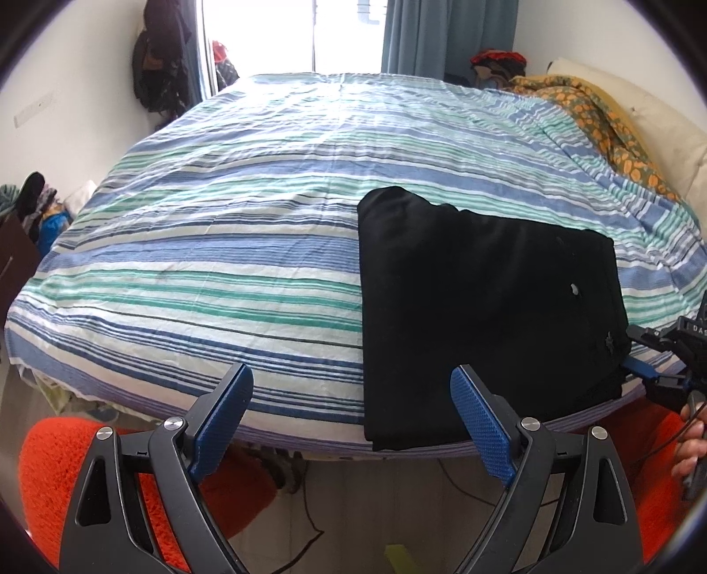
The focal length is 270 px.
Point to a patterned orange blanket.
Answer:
(592,119)

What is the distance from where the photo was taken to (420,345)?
0.612 ft

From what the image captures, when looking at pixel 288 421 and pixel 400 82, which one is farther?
pixel 400 82

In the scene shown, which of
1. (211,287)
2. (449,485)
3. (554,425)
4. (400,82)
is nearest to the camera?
(554,425)

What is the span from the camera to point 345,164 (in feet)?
1.359

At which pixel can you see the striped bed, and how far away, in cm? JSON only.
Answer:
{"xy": [221, 247], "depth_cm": 27.0}

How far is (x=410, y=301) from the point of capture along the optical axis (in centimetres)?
20.6

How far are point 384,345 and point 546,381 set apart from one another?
0.137 m

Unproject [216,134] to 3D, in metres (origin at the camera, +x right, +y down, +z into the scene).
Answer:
(-0.331, -0.393, 0.539)

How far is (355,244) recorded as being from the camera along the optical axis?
276 millimetres

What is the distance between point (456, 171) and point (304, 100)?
65.1 centimetres

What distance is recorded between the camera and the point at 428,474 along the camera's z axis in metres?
0.517

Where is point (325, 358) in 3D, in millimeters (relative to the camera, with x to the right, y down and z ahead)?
(-18, 49, 195)

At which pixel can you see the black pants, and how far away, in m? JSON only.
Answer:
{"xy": [482, 309], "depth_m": 0.201}

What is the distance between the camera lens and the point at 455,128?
63.9cm

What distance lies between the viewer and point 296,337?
0.205 m

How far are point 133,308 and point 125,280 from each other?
2.35 inches

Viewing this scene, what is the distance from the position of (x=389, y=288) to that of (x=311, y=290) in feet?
0.219

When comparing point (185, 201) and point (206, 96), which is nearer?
point (185, 201)

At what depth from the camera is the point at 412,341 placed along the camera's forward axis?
0.189 meters
